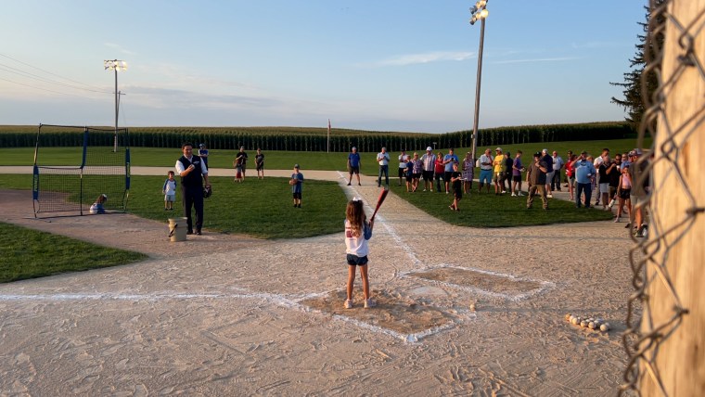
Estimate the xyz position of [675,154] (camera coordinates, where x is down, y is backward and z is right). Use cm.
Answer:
(-11, -139, 82)

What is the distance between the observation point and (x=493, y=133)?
7331 centimetres

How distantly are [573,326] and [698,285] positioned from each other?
624 centimetres

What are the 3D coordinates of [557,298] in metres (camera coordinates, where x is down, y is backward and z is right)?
(1.50, -8.23, 3.10)

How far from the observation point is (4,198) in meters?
21.3

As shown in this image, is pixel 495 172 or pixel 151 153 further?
pixel 151 153

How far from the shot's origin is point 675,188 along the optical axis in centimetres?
138

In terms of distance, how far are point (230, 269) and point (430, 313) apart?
425 centimetres

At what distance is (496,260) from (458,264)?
1024 millimetres

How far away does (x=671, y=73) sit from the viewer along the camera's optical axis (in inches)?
55.1

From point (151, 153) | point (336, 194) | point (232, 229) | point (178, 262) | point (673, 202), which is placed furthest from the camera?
point (151, 153)

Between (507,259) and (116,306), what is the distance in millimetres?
7329

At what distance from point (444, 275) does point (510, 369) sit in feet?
12.8

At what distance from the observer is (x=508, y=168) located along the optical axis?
79.4 ft

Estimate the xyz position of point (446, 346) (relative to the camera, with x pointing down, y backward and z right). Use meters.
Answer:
(1.70, -6.29, 1.08)

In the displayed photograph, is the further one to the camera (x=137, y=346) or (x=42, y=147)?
(x=42, y=147)

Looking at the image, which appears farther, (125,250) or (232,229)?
(232,229)

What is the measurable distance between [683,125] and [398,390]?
4.38 meters

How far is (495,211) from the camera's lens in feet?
60.5

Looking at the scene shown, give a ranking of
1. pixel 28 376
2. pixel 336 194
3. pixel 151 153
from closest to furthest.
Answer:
pixel 28 376
pixel 336 194
pixel 151 153

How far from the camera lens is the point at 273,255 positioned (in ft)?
37.2

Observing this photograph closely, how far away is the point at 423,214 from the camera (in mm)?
17641

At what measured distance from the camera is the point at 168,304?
7.77 m
